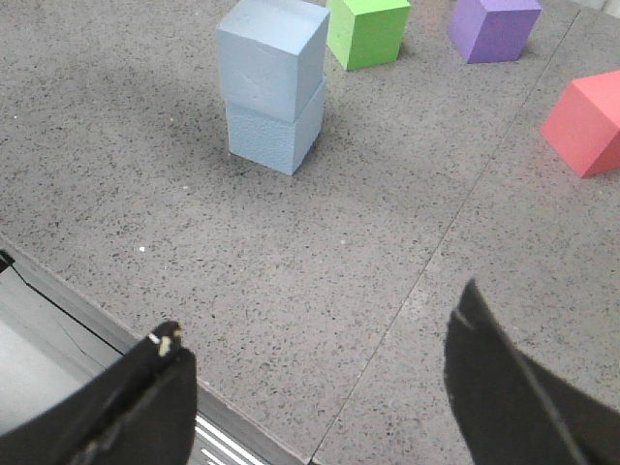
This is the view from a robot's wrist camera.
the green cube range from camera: 46 cm
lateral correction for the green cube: right by 5 cm
